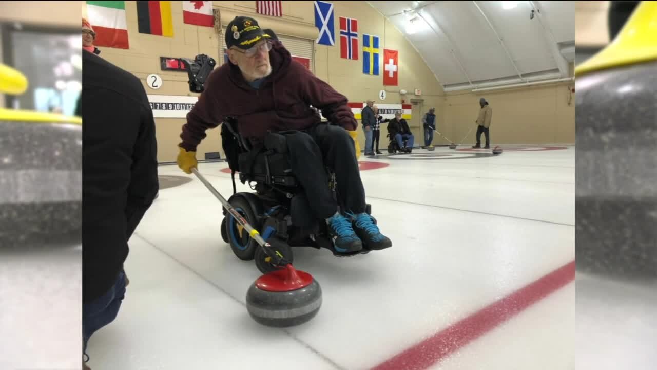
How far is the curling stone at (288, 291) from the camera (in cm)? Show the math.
Opposite edges: (245, 296), (322, 296)
Real span ≈ 18.5 cm
Apparent span = 322 - 245 = 77 px
Focal length ≈ 380 px
Depth = focal length * real span / apparent span = 380 * 18.5 / 77 = 91.3 cm
